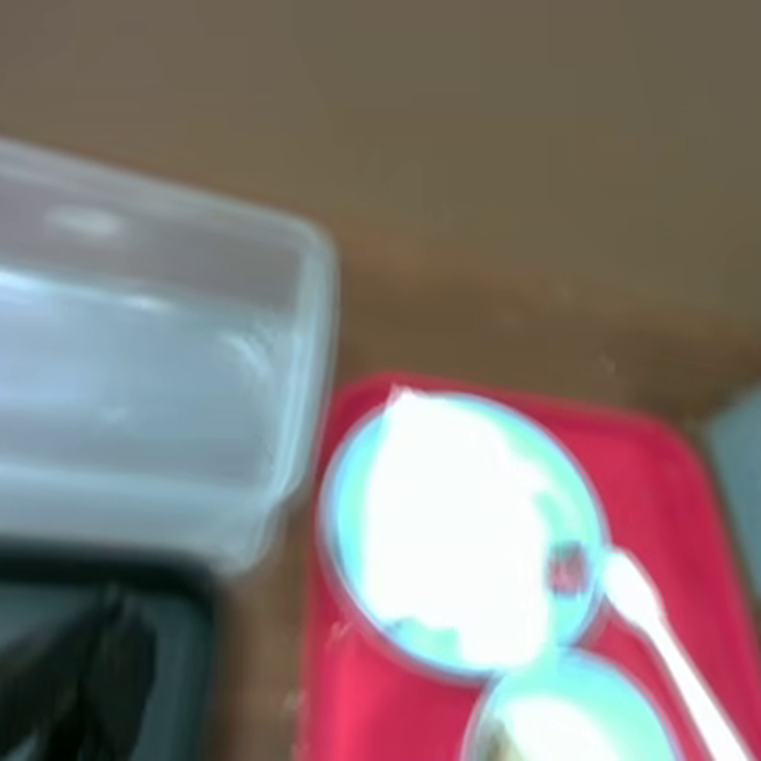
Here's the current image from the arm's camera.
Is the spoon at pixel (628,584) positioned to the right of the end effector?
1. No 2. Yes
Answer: 2. Yes
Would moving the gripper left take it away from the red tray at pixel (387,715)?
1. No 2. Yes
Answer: 1. No
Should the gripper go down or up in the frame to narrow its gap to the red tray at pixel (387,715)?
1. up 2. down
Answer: 2. down
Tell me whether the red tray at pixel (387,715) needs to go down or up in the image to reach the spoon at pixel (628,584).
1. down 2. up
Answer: 2. up
